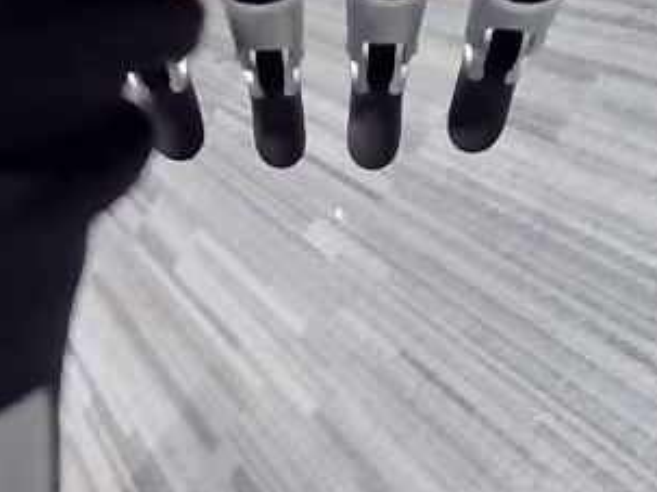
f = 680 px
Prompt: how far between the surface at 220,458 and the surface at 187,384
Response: About 13.3 cm apart.

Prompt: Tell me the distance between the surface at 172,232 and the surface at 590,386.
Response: Best guess: 71.0 cm.

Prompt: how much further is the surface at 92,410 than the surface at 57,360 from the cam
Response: I'd say 95.2 cm.

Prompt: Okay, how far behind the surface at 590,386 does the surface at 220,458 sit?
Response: Just about 27.0 cm.

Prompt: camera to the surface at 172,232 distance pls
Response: The camera is 106.6 cm from the surface at 172,232.

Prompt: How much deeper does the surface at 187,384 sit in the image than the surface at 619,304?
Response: 35.7 cm.

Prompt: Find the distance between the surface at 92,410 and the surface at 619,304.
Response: Straight line: 79.6 cm.

